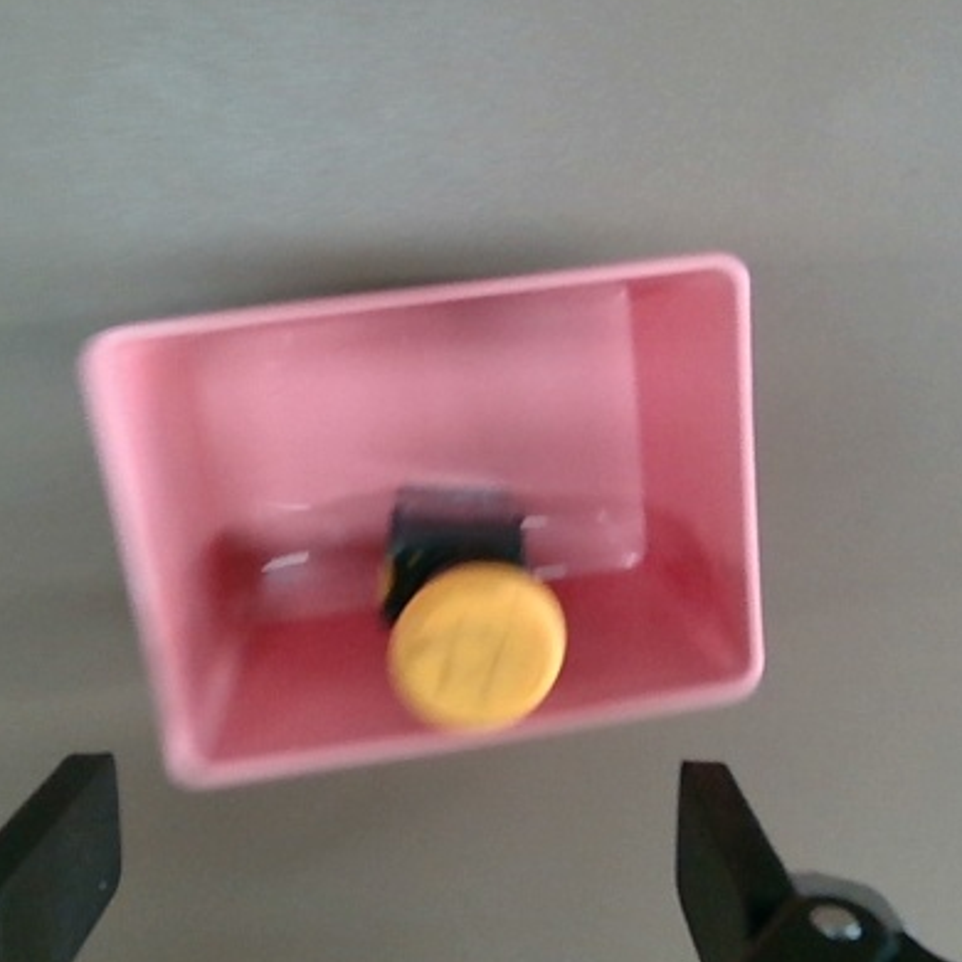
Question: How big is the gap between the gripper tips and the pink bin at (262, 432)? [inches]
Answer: 5.4 in

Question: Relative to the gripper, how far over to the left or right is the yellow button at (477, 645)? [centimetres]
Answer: right: 1.3 cm

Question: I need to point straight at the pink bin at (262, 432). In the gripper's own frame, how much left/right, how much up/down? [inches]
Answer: left: 1.9 in, then up: 1.9 in

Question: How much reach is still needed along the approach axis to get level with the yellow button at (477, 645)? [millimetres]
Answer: 52 mm

